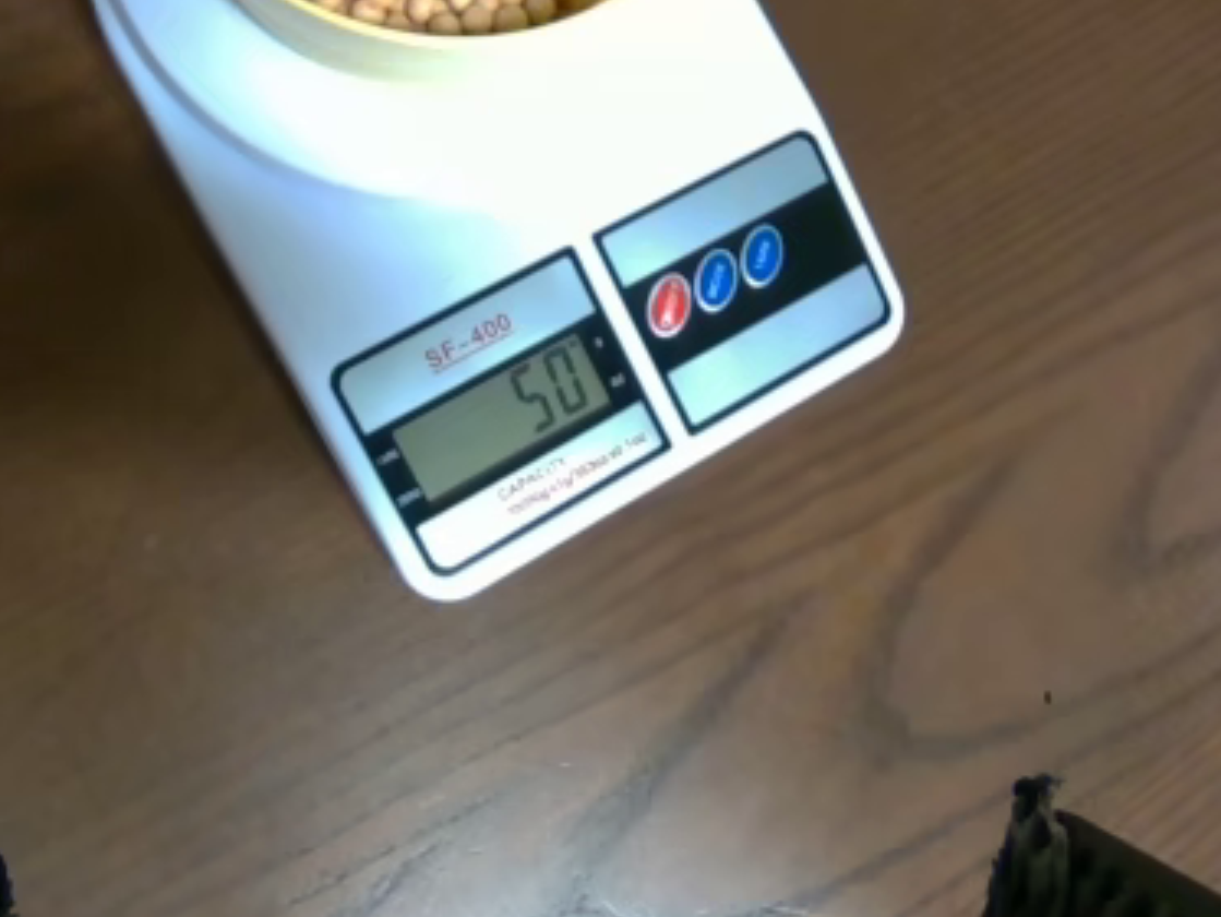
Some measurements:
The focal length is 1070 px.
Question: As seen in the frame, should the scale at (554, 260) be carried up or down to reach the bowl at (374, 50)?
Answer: up

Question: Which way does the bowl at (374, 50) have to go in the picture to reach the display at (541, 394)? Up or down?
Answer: down

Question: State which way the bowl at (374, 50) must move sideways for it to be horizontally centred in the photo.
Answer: right

